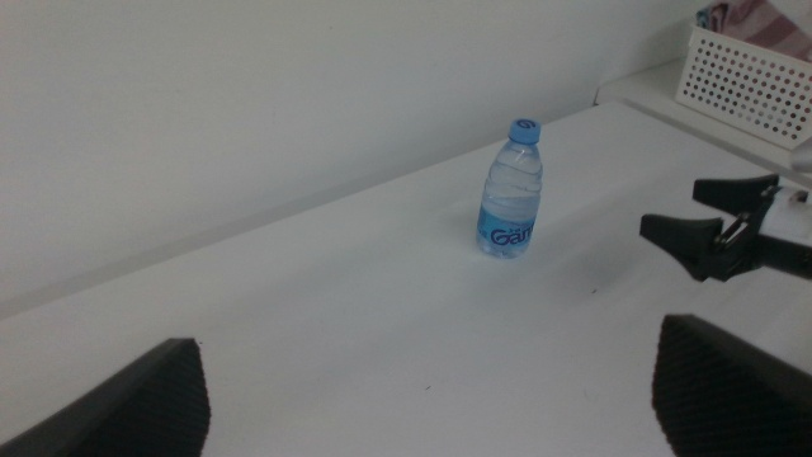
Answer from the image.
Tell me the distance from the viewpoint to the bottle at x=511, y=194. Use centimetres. 61.5
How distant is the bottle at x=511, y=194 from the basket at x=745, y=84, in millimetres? 554
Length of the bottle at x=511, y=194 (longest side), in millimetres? 156
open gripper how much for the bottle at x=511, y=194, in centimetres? 6.0
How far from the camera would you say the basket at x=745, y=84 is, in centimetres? 91.5
